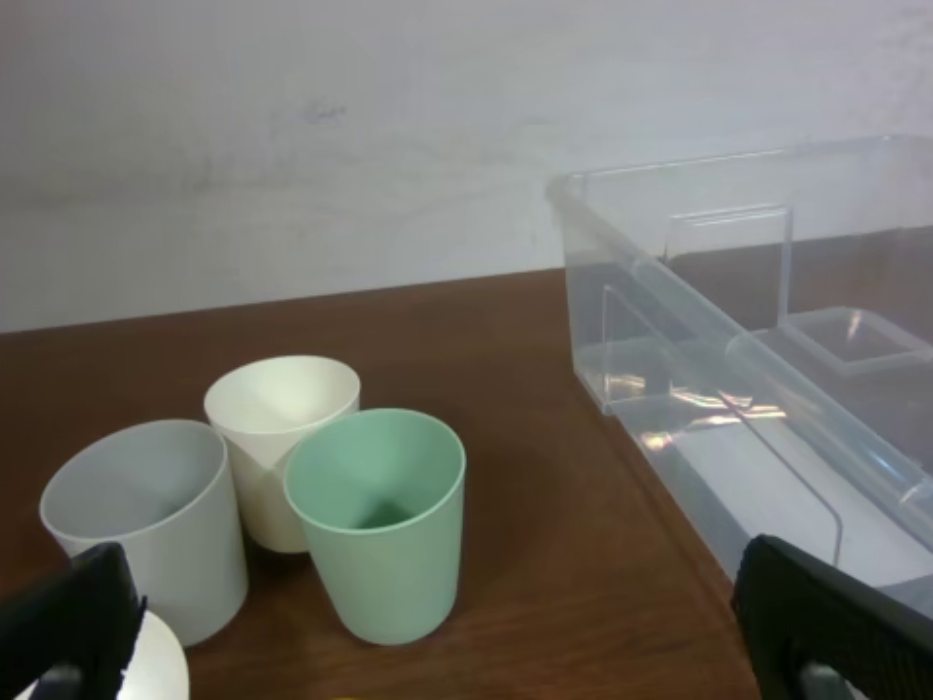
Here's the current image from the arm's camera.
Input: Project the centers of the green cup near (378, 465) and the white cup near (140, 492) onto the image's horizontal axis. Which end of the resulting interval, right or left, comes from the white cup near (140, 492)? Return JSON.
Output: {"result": "left"}
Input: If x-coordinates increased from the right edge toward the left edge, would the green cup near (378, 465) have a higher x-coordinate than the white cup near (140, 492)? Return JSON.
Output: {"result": "no"}
